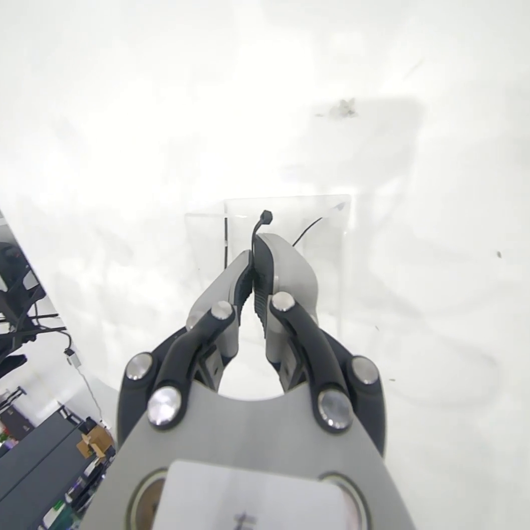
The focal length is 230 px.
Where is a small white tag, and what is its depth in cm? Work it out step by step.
Pixel: (202, 496)
Edges: (161, 495), (342, 495)
Size in pixels = 342 - 161 = 181 px
Physical size ≈ 3.6 cm
Depth = focal length × physical size / size in pixels = 230 × 3.6 / 181 = 4.6 cm
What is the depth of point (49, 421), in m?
3.786
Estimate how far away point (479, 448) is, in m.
0.156
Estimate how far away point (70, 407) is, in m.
3.797
